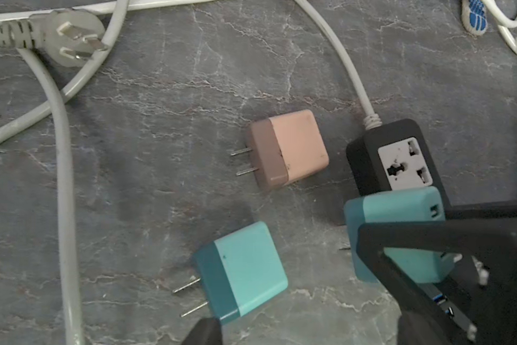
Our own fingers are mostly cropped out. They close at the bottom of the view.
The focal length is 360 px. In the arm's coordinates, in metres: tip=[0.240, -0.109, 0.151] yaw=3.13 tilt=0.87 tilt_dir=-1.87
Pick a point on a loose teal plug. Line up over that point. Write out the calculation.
Loose teal plug: at (239, 271)
Going straight down, the gripper lands at: (232, 309)
Offset right in the picture: about 0.003 m
Offset up in the picture: about 0.019 m
Picture right, in the arm's axes = (cos(yaw), sin(yaw)) = (cos(3.13), sin(3.13)) = (-1.000, 0.012)
Picture up, in the arm's axes = (-sin(yaw), cos(yaw)) = (-0.012, -1.000)
Move = offset right * picture right + offset up * picture up = 0.003 * (-1.000, 0.012) + 0.019 * (-0.012, -1.000) = (-0.003, -0.019) m
Goal = tip + move = (0.240, -0.109) + (-0.003, -0.019) = (0.237, -0.128) m
Length of the move = sqrt((-0.003)^2 + (-0.019)^2) = 0.019 m
Lined up to begin with (within 0.02 m)? 0.019 < 0.02, so yes
